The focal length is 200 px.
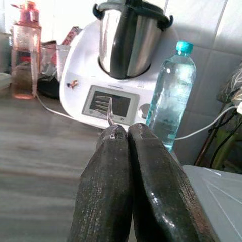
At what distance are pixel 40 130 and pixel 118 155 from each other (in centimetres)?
39.0

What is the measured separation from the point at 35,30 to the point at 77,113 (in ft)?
0.903

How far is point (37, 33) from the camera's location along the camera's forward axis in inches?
21.75

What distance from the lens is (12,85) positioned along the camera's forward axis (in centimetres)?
57.5

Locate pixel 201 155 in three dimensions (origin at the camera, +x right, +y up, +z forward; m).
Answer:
(0.291, -0.125, 0.763)

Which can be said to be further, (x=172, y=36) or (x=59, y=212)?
(x=172, y=36)

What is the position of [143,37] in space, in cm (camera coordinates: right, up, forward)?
(5.5, 20.2, 49.5)

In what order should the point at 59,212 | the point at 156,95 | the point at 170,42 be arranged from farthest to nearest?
1. the point at 170,42
2. the point at 156,95
3. the point at 59,212

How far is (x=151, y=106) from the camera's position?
1.374ft

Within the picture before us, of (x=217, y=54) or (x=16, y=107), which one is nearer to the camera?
(x=16, y=107)

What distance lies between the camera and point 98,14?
0.498 metres

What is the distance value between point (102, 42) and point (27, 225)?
1.443 ft

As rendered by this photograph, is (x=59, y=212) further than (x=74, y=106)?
No

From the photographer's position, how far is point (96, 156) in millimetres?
70

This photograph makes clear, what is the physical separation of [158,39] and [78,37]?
0.219 meters

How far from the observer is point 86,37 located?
1.840 feet

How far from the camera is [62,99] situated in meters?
0.489

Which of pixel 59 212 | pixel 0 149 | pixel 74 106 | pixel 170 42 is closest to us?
pixel 59 212

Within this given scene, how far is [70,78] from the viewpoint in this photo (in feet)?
1.671

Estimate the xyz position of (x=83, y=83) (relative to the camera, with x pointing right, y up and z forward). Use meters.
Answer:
(-0.094, 0.094, 0.506)

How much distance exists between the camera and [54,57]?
2.167 feet

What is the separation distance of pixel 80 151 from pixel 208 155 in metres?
0.520

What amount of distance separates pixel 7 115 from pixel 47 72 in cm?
25.8
